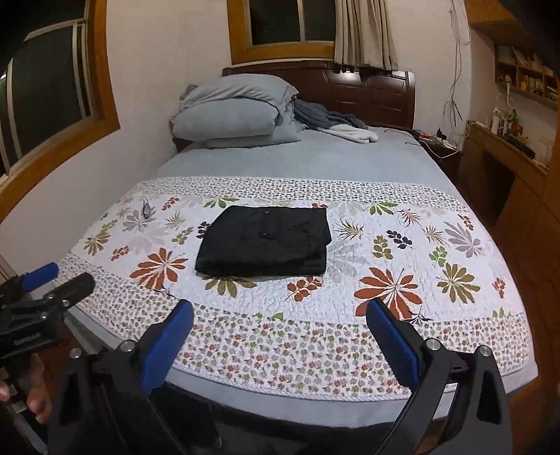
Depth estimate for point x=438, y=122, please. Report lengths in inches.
62.1 inches.
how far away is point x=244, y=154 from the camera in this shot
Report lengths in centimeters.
Roughly 111.1 centimeters from the viewpoint.
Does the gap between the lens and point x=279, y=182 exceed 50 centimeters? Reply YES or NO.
YES
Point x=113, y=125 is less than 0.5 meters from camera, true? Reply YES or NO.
NO
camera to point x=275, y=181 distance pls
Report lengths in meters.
Maybe 0.802 meters.
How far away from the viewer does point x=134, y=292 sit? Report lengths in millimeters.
It's roughly 427 millimeters from the lens.
